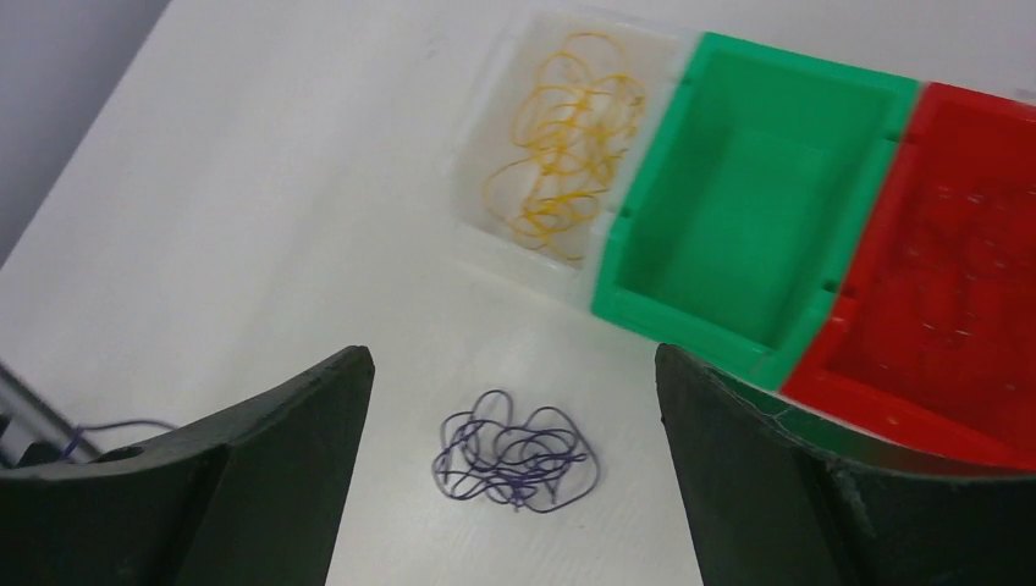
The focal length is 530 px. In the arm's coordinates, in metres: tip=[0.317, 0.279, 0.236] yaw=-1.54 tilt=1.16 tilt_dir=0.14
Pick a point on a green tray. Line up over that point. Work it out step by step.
Green tray: pixel (745, 208)
Going straight down, the gripper lands at: (596, 401)
Error right in the picture ≈ 0.108 m
Error up in the picture ≈ 0.128 m
Picture right, in the arm's axes = (cos(yaw), sin(yaw)) = (cos(-1.54), sin(-1.54)) = (0.031, -1.000)
Picture up, in the arm's axes = (-sin(yaw), cos(yaw)) = (1.000, 0.031)
Move = error right × picture right + error up × picture up = 0.108 × (0.031, -1.000) + 0.128 × (1.000, 0.031) = (0.131, -0.104) m
New position = tip + move = (0.317, 0.279) + (0.131, -0.104) = (0.448, 0.175) m
Length of the move = √(0.131² + (-0.104)²) = 0.167 m
Lined up before moving (within 0.02 m)? 0.167 ≥ 0.02, so no
